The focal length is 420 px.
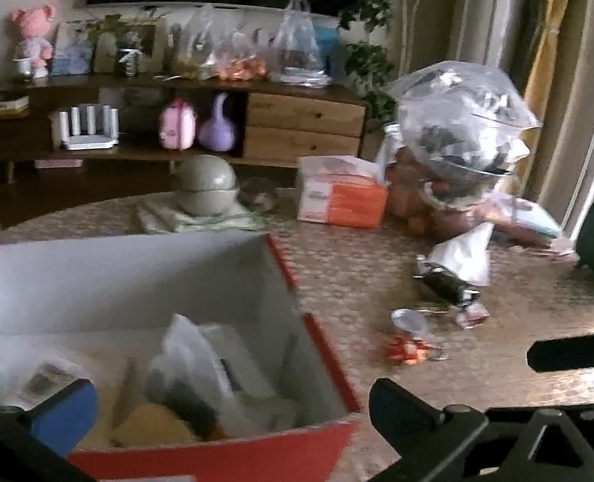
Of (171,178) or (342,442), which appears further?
(171,178)

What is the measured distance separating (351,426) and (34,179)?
198.8 cm

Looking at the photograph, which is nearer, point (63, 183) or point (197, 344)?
point (197, 344)

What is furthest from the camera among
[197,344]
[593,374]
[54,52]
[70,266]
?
[54,52]

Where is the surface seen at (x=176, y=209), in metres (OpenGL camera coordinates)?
(-0.171, 0.047, -0.590)

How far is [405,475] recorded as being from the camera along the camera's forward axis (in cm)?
6.4

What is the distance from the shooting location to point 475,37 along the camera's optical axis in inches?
62.95

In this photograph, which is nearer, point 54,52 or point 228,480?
point 228,480

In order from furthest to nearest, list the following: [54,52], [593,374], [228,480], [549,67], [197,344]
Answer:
1. [54,52]
2. [549,67]
3. [593,374]
4. [197,344]
5. [228,480]

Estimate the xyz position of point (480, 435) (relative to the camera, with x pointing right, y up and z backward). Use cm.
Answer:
(4.1, -4.0, -7.9)

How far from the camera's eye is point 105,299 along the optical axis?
1.190 ft

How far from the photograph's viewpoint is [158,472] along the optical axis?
0.639 ft

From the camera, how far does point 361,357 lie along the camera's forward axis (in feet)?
1.367

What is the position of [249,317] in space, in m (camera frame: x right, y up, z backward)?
(-0.048, -0.078, -0.425)

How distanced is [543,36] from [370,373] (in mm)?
1744

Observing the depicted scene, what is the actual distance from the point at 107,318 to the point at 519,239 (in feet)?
2.334

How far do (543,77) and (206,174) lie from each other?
165.7cm

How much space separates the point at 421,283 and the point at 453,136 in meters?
0.221

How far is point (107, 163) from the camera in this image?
192.5cm

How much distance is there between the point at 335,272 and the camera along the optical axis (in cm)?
54.8

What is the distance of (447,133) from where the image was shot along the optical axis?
588 mm

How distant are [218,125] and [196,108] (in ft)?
0.478

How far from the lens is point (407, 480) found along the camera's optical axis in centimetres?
6.2
